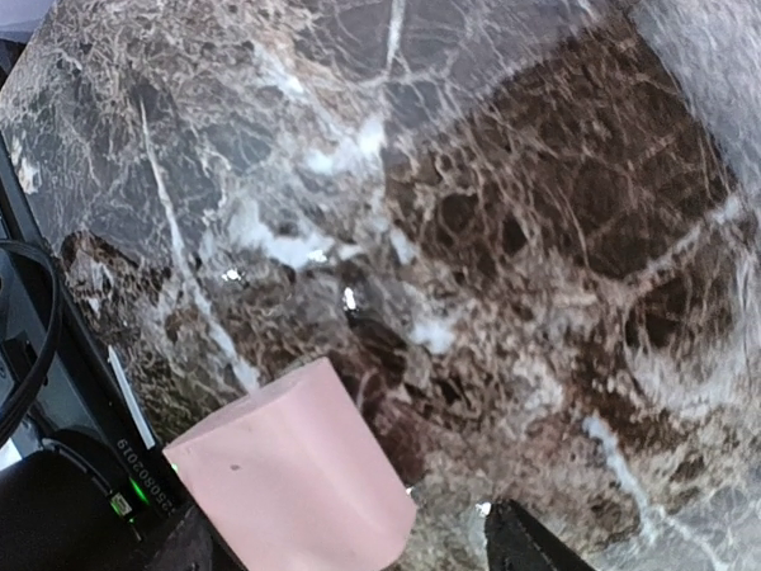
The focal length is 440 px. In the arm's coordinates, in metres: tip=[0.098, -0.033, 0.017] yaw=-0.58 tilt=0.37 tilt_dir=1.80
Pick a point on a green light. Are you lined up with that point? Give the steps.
Green light: at (140, 490)
Spot straight below the gripper: (354, 527)
Offset right in the image: about -0.072 m
Offset up in the image: about -0.010 m (as if seen from straight overhead; perspective puts the point's pixel above the landing spot)
Image right, in the arm's axes = (cos(yaw), sin(yaw)) = (cos(-0.58), sin(-0.58)) = (0.836, -0.548)
Image up, in the arm's axes = (-sin(yaw), cos(yaw)) = (0.548, 0.836)
Move = offset right * image right + offset up * image up = -0.072 * (0.836, -0.548) + (-0.010) * (0.548, 0.836) = (-0.066, 0.031) m
Target = tip + move = (0.098, -0.033) + (-0.066, 0.031) = (0.032, -0.002) m
Distance to move = sqrt((-0.066)^2 + 0.031^2) = 0.073 m
Lined up (within 0.02 m)? 0.073 >= 0.02, so no
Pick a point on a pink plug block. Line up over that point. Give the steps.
Pink plug block: at (293, 480)
Spot straight below the gripper: (354, 527)
Offset right in the image: about -0.008 m
Offset up in the image: about 0.023 m
Image right, in the arm's axes = (cos(yaw), sin(yaw)) = (cos(-0.58), sin(-0.58)) = (0.836, -0.548)
Image up, in the arm's axes = (-sin(yaw), cos(yaw)) = (0.548, 0.836)
Move = offset right * image right + offset up * image up = -0.008 * (0.836, -0.548) + 0.023 * (0.548, 0.836) = (0.006, 0.024) m
Target = tip + move = (0.098, -0.033) + (0.006, 0.024) = (0.104, -0.009) m
Distance to move = sqrt(0.006^2 + 0.024^2) = 0.025 m
Lined up to begin with (within 0.02 m)? 0.025 >= 0.02, so no
